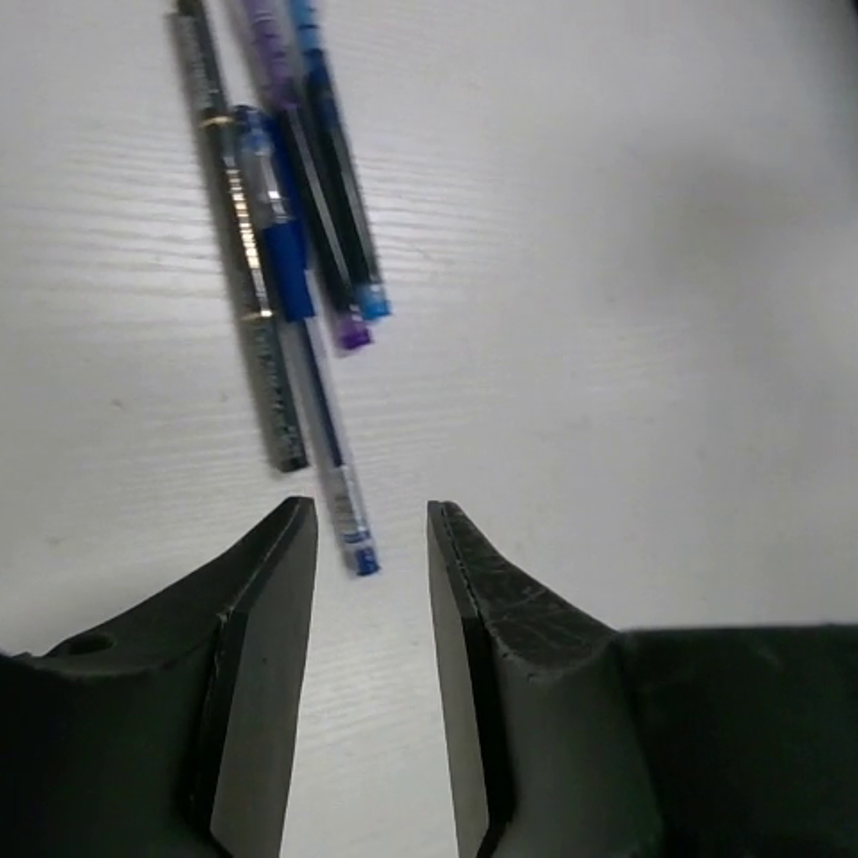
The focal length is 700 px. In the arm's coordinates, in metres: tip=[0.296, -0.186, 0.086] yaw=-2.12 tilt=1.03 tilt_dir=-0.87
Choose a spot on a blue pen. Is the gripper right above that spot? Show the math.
Blue pen: pixel (277, 231)
Spot straight below the gripper: (265, 506)
Error right in the image ≈ 0.000 m
Error up in the image ≈ 0.082 m
Image right, in the arm's axes = (cos(yaw), sin(yaw)) = (cos(-2.12), sin(-2.12)) = (-0.522, -0.853)
Image up, in the arm's axes = (-sin(yaw), cos(yaw)) = (0.853, -0.522)
Move = error right × image right + error up × image up = 0.000 × (-0.522, -0.853) + 0.082 × (0.853, -0.522) = (0.070, -0.043) m
Target = tip + move = (0.296, -0.186) + (0.070, -0.043) = (0.366, -0.229) m
Length of the move = √(0.070² + (-0.043)²) = 0.082 m
Lined up (within 0.02 m)? 0.082 ≥ 0.02, so no
